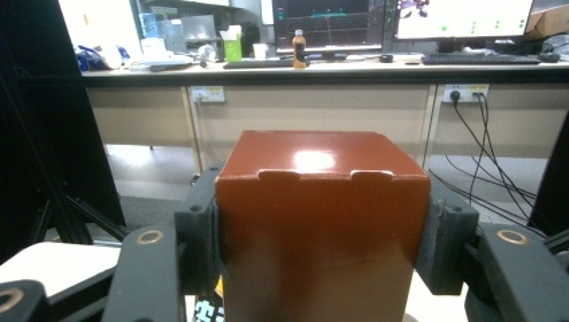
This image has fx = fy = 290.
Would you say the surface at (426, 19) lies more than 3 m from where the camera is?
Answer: no
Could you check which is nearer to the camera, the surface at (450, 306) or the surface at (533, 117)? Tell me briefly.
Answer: The surface at (450, 306) is closer to the camera.
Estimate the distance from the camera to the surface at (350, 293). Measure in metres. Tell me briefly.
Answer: The camera is 0.09 m from the surface at (350, 293).
